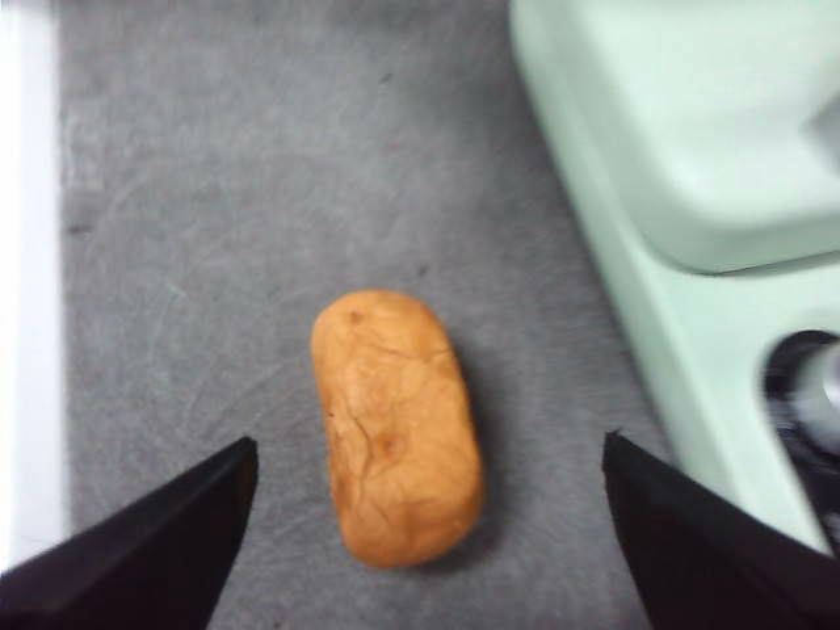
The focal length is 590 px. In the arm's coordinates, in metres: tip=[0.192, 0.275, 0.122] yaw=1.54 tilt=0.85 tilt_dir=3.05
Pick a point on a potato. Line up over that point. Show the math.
Potato: pixel (397, 425)
Going straight down, the gripper lands at: (418, 503)
Gap right in the image ≈ -0.007 m
Gap up in the image ≈ 0.023 m
Image right, in the arm's axes = (cos(yaw), sin(yaw)) = (cos(1.54), sin(1.54)) = (0.031, 1.000)
Image up, in the arm's axes = (-sin(yaw), cos(yaw)) = (-1.000, 0.031)
Move = gap right * image right + gap up * image up = -0.007 * (0.031, 1.000) + 0.023 * (-1.000, 0.031) = (-0.023, -0.006) m
Goal = tip + move = (0.192, 0.275) + (-0.023, -0.006) = (0.169, 0.269) m
Length of the move = sqrt((-0.023)^2 + (-0.006)^2) = 0.024 m
Already lined up (within 0.02 m)? 0.024 >= 0.02, so no
